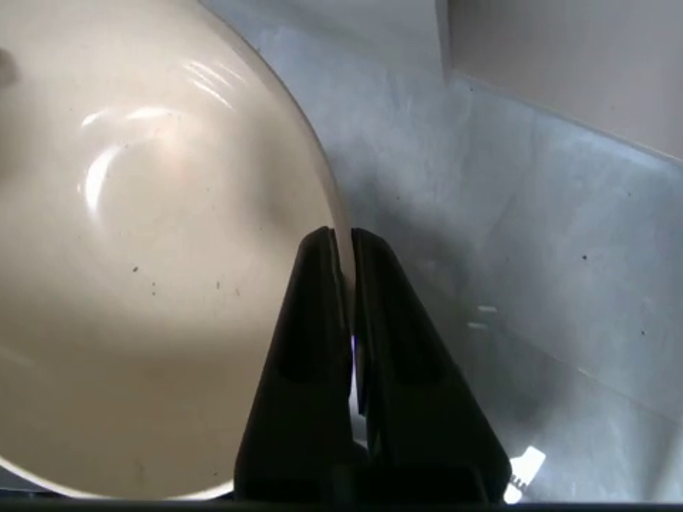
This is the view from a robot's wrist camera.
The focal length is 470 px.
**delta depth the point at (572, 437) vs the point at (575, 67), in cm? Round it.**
15 cm

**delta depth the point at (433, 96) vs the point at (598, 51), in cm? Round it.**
15 cm

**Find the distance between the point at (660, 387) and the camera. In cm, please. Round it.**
59 cm

